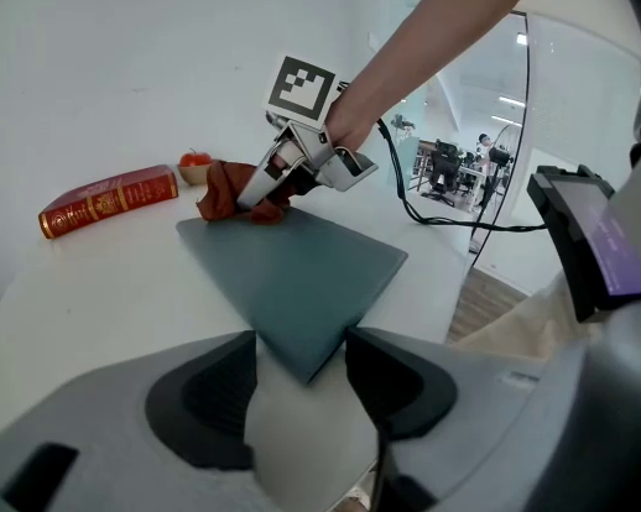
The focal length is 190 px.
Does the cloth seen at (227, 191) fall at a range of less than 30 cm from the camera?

yep

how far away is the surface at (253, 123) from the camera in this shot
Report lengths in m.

0.487 m

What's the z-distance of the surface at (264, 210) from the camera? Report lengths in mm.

223 mm

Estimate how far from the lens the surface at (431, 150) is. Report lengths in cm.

259.7 cm

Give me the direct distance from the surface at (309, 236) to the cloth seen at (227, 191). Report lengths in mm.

125 mm

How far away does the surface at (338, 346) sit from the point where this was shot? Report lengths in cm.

10.4 cm

